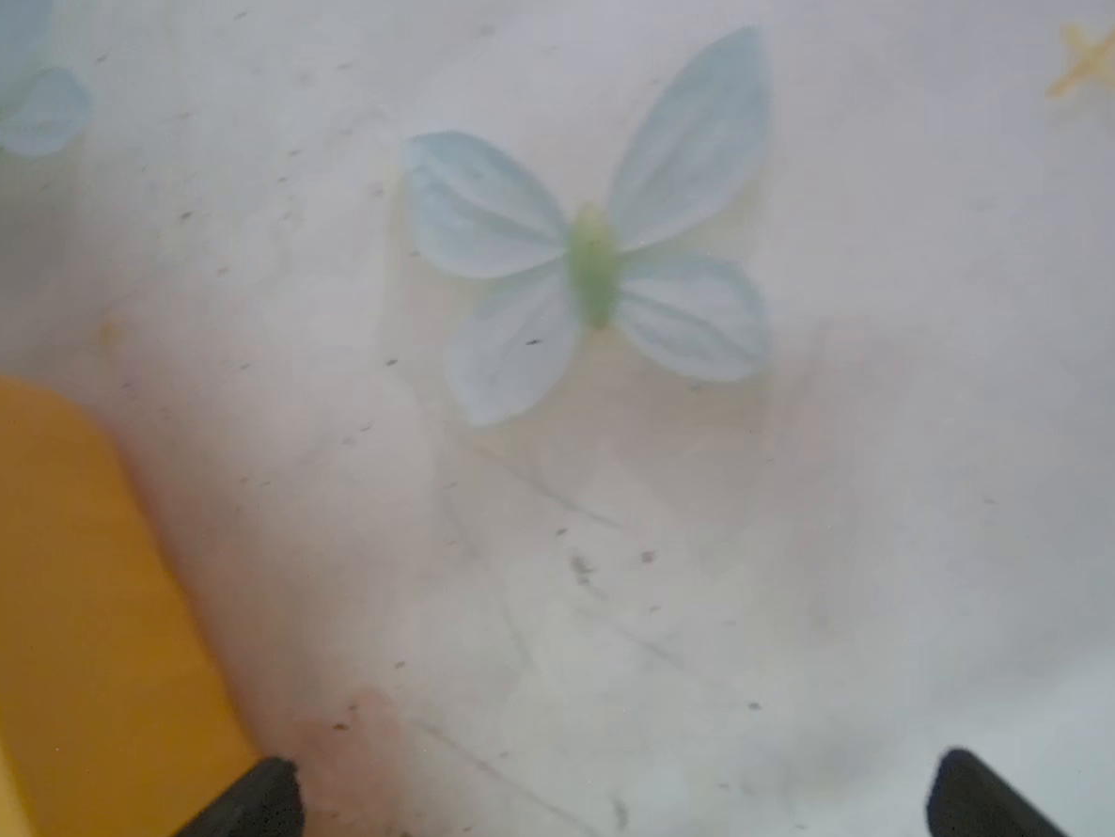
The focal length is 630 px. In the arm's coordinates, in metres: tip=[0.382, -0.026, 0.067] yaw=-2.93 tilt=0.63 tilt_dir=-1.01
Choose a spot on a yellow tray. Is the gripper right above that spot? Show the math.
Yellow tray: pixel (93, 733)
Where the gripper would land: (671, 677)
Error right in the picture ≈ -0.112 m
Error up in the picture ≈ -0.006 m
Picture right, in the arm's axes = (cos(yaw), sin(yaw)) = (cos(-2.93), sin(-2.93)) = (-0.978, -0.210)
Picture up, in the arm's axes = (-sin(yaw), cos(yaw)) = (0.210, -0.978)
Move = error right × picture right + error up × picture up = -0.112 × (-0.978, -0.210) + (-0.006) × (0.210, -0.978) = (0.108, 0.029) m
New position = tip + move = (0.382, -0.026) + (0.108, 0.029) = (0.490, 0.003) m
Distance to move = √(0.108² + 0.029²) = 0.112 m
Lined up (within 0.02 m)? 0.112 ≥ 0.02, so no
